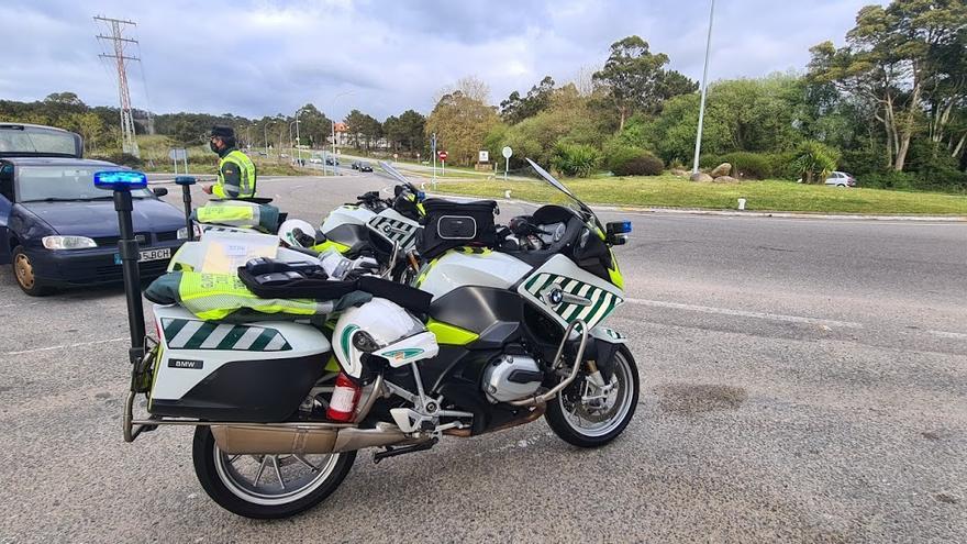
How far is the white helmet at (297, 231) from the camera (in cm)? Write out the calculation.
Edges: (277, 234), (316, 234)
Real span ≈ 35.6 cm
Span in pixels = 316 - 277 = 39 px
Focal length ≈ 530 px
Distance = focal length · real span / span in pixels = 530 · 35.6 / 39 = 483.8 cm
